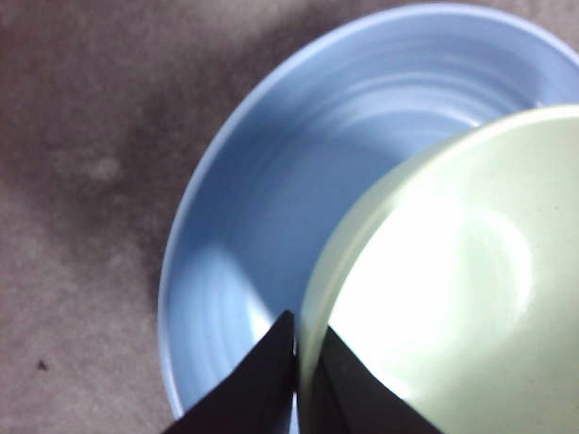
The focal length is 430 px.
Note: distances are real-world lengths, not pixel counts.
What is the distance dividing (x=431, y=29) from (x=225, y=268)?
0.11 m

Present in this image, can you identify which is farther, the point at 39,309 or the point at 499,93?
the point at 499,93

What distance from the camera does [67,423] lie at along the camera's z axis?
0.15m

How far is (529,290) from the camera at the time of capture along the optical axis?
16.3cm

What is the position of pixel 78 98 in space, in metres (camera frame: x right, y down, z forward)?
(-0.066, -0.037, 0.138)

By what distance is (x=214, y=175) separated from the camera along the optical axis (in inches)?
5.23

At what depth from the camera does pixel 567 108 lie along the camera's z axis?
4.15 inches

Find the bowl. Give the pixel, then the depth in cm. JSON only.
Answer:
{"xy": [464, 306], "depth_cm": 16.5}

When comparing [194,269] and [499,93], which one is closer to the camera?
[194,269]

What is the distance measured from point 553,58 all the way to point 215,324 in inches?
6.10

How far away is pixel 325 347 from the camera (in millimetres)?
97

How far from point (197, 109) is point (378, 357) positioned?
109 millimetres

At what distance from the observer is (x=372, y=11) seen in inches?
6.26

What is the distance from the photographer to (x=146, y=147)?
14.5 centimetres

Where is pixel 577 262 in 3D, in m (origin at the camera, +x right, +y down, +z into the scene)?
(0.104, 0.017, 0.153)

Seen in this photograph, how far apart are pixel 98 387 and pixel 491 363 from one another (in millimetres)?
145

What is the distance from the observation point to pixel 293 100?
0.460ft
